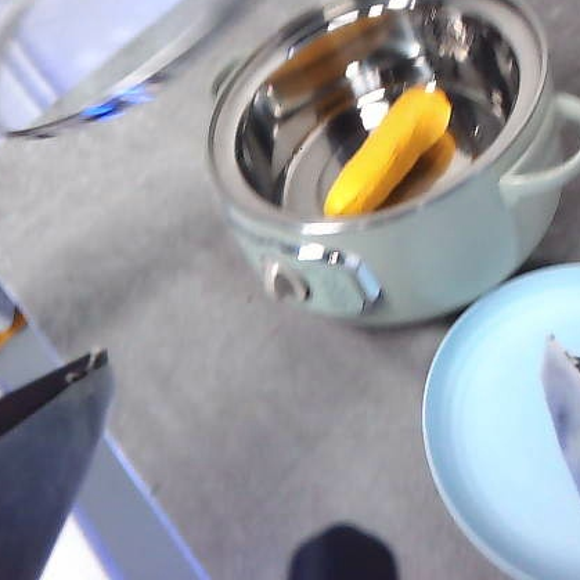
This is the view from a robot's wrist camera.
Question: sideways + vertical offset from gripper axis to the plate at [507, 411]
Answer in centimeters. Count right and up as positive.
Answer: 11.2, -17.2

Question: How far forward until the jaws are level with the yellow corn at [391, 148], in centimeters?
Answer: 33.8

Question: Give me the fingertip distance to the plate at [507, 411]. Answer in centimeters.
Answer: 30.1

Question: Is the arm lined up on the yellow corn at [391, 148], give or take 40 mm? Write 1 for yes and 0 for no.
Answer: 0

